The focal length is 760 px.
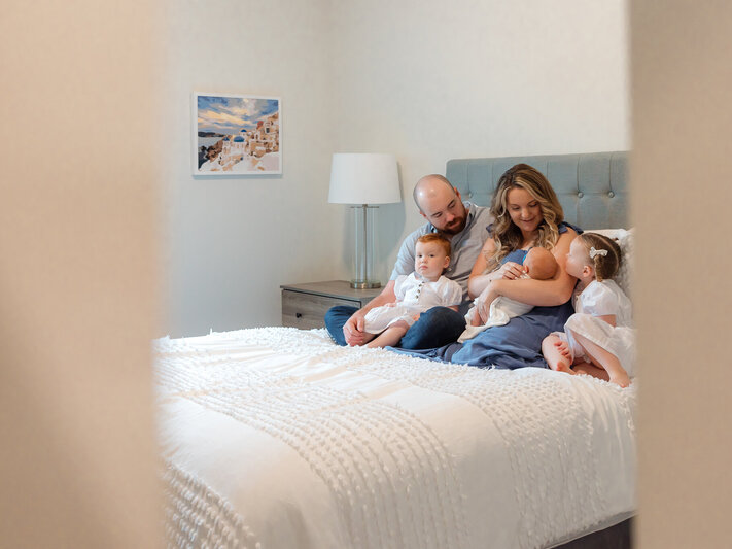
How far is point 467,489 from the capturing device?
1433mm

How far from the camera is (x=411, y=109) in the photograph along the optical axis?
12.3 ft

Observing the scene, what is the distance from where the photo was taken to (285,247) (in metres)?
4.11

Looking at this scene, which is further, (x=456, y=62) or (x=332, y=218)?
(x=332, y=218)

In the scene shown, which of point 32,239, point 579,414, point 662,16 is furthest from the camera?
point 579,414

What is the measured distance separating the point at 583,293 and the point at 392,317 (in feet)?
2.03

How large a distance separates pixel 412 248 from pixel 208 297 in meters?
1.46

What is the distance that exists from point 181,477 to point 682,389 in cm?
118

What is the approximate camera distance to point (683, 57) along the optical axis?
0.25m

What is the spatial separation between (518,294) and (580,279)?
190 millimetres

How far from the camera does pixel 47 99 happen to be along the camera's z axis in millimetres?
393

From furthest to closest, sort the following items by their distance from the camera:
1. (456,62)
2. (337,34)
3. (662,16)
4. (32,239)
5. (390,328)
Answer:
(337,34) > (456,62) > (390,328) > (32,239) > (662,16)

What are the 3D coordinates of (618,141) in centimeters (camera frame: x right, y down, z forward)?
(92, -49, 280)

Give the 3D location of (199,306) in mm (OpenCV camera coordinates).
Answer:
(-843, 161, 3823)

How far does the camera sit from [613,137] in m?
2.82

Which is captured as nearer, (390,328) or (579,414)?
(579,414)

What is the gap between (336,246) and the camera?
170 inches

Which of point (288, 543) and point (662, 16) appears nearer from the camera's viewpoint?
point (662, 16)

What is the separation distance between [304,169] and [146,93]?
3.79 m

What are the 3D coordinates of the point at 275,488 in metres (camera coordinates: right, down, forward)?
(-0.15, 0.35, 1.23)

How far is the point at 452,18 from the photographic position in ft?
11.5

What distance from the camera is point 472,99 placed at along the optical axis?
3.42 metres

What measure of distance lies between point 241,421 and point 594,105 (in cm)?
203
